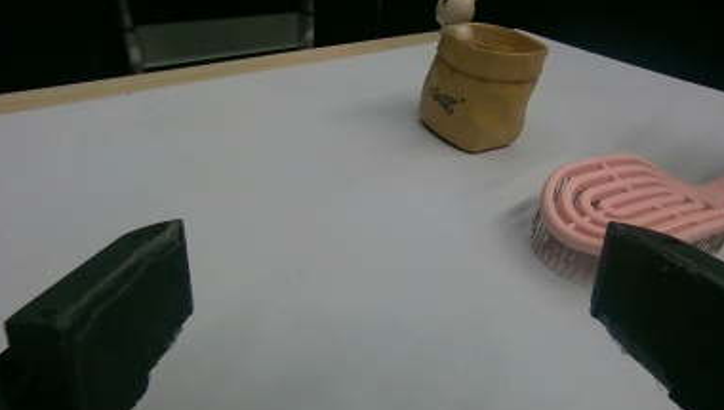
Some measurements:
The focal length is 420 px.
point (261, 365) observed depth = 166 millimeters
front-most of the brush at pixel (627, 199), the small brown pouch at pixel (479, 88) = the brush
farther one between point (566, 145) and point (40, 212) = point (566, 145)
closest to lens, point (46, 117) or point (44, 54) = point (46, 117)
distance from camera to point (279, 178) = 271 millimeters
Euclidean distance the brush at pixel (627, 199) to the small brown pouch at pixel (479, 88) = 118 millimeters
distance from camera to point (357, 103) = 375 millimeters
